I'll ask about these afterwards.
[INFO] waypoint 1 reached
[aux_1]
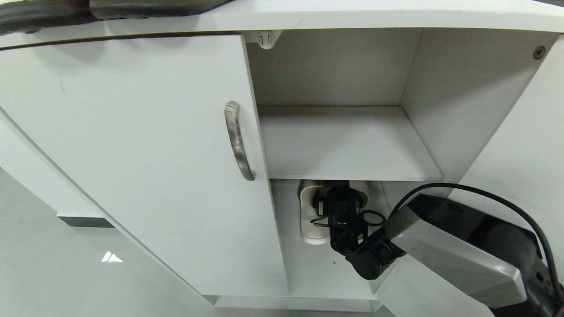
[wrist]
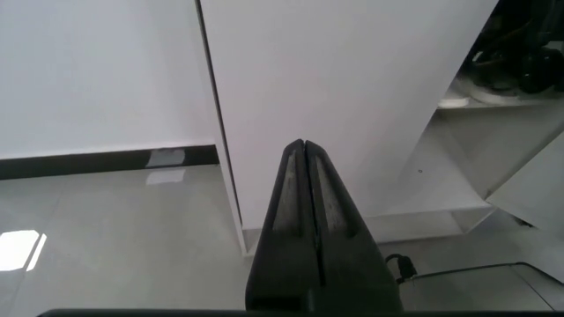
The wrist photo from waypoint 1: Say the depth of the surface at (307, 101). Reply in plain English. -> The surface at (307, 101) has a depth from the camera of 26.5 centimeters.
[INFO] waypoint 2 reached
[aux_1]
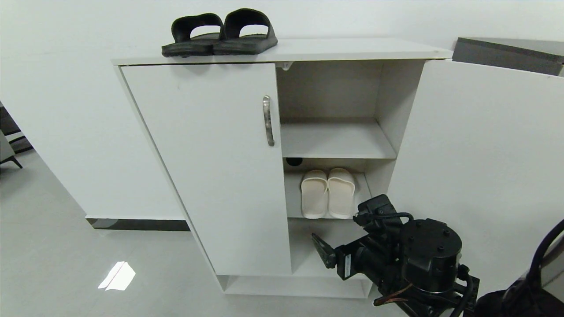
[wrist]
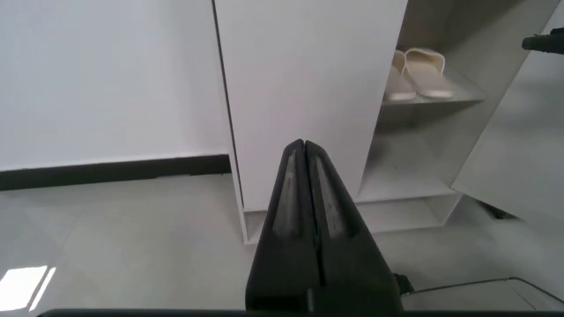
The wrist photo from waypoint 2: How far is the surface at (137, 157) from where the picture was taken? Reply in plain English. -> The camera's distance to the surface at (137, 157) comes out to 59.0 centimeters.
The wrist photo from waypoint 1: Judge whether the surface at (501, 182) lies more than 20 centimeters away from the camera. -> Yes
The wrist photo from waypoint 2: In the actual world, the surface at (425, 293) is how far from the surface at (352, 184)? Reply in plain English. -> As the crow flies, the surface at (425, 293) to the surface at (352, 184) is 20.4 centimeters.
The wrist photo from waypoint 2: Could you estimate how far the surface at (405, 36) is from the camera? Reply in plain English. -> The range from the camera to the surface at (405, 36) is 50.7 centimeters.
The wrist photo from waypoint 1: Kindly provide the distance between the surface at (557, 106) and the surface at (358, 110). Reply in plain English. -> The estimated distance from the surface at (358, 110) to the surface at (557, 106) is 23.8 centimeters.
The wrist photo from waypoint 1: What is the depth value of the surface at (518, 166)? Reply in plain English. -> The range from the camera to the surface at (518, 166) is 37.6 centimeters.
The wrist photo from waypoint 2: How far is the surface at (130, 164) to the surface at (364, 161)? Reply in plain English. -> The surface at (130, 164) and the surface at (364, 161) sit about 46.6 centimeters from each other.
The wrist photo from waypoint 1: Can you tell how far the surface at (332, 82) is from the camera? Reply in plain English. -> From the lens, the surface at (332, 82) is about 25.5 centimeters away.
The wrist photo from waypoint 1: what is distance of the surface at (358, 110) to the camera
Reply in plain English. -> The camera is separated from the surface at (358, 110) by 28.3 centimeters.
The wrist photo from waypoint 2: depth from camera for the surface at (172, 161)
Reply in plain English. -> The surface at (172, 161) appears at a camera distance of 59.9 centimeters.
